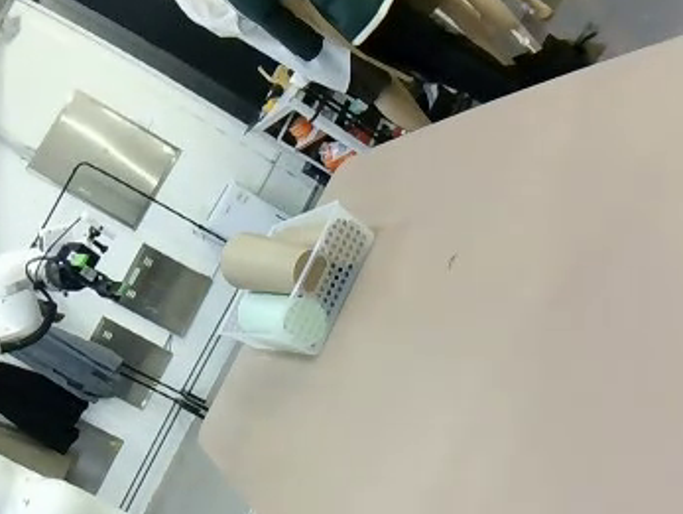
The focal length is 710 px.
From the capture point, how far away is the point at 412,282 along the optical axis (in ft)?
2.724

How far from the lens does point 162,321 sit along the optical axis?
4257mm

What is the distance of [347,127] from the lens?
3333 millimetres

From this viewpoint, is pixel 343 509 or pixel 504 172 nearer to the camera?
pixel 343 509

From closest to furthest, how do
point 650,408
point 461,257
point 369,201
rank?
point 650,408 → point 461,257 → point 369,201

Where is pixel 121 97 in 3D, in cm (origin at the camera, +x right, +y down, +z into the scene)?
(-134.5, -102.2, 425.9)

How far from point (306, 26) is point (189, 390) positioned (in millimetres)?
2644

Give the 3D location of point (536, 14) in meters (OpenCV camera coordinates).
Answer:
(0.877, -1.087, 3.009)

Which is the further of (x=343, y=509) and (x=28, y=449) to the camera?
(x=28, y=449)

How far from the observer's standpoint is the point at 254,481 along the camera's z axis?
906 millimetres

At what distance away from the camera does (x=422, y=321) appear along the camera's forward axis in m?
0.752

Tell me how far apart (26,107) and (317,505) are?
400.9cm

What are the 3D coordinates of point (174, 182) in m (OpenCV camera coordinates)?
(-1.025, -0.477, 4.350)

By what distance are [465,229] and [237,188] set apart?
3.668m

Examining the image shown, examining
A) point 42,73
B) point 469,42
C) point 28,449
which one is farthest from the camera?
point 42,73

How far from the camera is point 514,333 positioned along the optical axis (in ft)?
1.972

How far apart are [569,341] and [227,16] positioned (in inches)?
82.37

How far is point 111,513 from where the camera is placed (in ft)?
3.202

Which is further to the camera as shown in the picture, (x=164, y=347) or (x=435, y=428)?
(x=164, y=347)

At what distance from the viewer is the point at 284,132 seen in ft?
12.432

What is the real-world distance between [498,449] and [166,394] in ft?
12.627

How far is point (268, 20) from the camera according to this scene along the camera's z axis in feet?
7.228

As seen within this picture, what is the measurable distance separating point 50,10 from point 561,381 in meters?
4.404
